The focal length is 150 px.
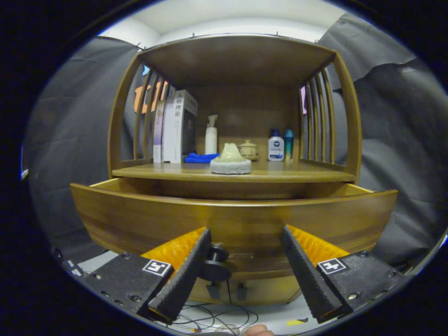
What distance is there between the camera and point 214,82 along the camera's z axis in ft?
1.69

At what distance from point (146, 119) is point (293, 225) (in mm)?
487

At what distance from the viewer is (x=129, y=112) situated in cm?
95.7

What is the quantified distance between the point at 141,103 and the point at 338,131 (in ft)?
3.41

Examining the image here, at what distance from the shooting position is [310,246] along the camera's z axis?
8.8cm

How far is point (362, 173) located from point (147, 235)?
3.274ft

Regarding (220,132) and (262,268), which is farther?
(220,132)

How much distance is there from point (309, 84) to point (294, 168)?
14.82 inches

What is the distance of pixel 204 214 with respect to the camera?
0.464 ft

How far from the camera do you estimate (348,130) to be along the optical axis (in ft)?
0.78

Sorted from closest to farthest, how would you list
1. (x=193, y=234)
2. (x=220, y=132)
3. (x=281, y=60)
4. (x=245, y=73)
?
(x=193, y=234) < (x=281, y=60) < (x=245, y=73) < (x=220, y=132)

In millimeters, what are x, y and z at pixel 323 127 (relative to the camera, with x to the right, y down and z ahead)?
(278, -136, 345)

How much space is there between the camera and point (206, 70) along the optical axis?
1.379 ft

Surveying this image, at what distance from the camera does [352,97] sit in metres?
0.20

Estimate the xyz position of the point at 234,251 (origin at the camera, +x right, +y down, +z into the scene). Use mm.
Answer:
(9, 105, 143)

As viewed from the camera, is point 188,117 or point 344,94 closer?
point 344,94

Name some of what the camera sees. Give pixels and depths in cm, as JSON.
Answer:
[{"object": "wooden drawer", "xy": [232, 219], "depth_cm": 13.9}, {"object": "white pump bottle", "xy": [211, 135], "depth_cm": 54.1}, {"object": "small jar", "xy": [248, 149], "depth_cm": 50.2}, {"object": "blue cloth", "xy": [199, 158], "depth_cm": 45.6}]

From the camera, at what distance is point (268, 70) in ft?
1.29
